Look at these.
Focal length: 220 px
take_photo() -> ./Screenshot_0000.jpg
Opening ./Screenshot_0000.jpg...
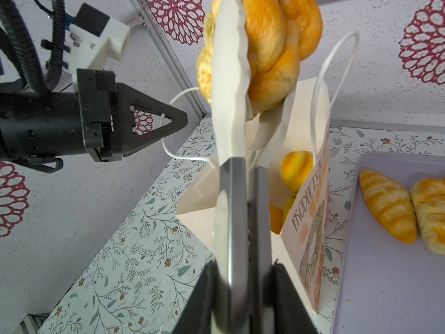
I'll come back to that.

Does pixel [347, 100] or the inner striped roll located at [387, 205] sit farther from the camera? pixel [347, 100]
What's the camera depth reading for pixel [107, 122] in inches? 7.7
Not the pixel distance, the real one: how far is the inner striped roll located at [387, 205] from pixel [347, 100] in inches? 11.5
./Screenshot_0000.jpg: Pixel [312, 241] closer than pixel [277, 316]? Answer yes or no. No
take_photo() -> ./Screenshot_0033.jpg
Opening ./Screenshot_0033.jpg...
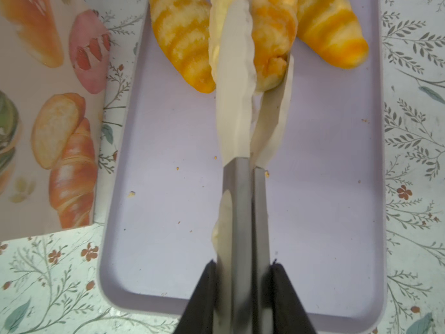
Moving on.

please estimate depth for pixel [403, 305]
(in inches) 7.8
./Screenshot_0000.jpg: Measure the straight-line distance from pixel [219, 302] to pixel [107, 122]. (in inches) 6.9
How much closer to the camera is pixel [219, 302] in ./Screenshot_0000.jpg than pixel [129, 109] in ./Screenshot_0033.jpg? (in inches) 6.6
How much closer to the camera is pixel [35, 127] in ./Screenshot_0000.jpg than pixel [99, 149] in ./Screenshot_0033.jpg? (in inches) 2.1
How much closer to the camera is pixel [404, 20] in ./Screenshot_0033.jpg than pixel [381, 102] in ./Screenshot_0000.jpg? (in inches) 9.8
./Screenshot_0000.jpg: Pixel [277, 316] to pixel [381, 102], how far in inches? 23.0
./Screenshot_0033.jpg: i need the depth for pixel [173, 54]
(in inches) 8.6
